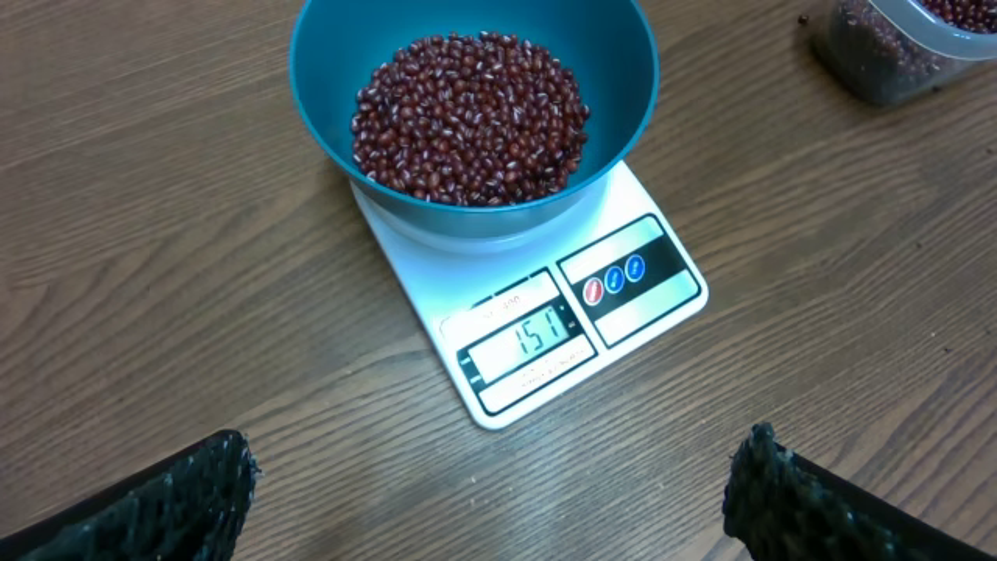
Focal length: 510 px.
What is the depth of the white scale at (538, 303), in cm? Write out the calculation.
Actual size ~ 14.9 cm
Edge pixels: (418, 313), (643, 189)
Apparent size = sqrt((643 - 418)**2 + (313 - 189)**2) = 257 px
Depth = focal length * actual size / apparent size = 510 * 14.9 / 257 = 29.6 cm
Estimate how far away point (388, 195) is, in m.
0.202
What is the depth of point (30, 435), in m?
0.254
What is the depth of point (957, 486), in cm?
27.0
